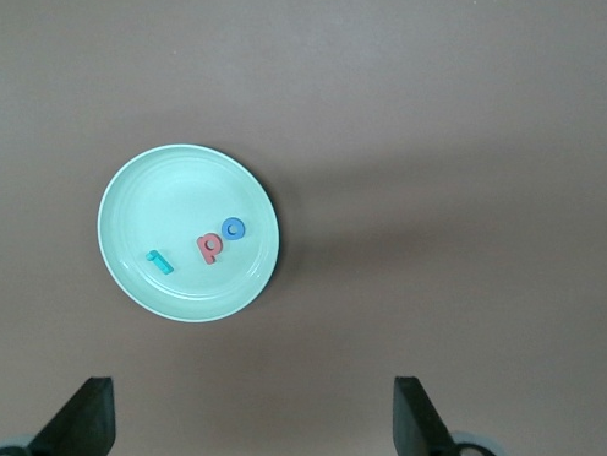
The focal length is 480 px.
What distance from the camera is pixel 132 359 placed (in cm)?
57.7

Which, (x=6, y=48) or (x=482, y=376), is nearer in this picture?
(x=6, y=48)

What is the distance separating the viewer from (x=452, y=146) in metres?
0.489

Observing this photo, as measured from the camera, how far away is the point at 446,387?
1.850ft

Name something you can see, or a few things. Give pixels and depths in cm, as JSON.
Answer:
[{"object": "green plate", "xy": [131, 228], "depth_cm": 52.5}]

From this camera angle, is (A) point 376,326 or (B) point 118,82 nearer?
(B) point 118,82

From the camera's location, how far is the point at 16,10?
0.473 metres

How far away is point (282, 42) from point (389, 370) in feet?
1.259

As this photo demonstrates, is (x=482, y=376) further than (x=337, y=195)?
Yes

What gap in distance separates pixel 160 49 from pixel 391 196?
28.5 centimetres

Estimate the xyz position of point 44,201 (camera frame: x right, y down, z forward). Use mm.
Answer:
(-296, -30, 528)

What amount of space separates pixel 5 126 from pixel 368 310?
0.455 meters

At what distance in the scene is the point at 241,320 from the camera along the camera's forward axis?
55.4 centimetres

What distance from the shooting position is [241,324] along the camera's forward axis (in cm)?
55.5

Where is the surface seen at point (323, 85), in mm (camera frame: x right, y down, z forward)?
(20, -146, 479)

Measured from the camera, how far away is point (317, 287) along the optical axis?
1.765 feet

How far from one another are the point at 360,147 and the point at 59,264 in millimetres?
373

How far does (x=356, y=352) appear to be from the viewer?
0.557 meters
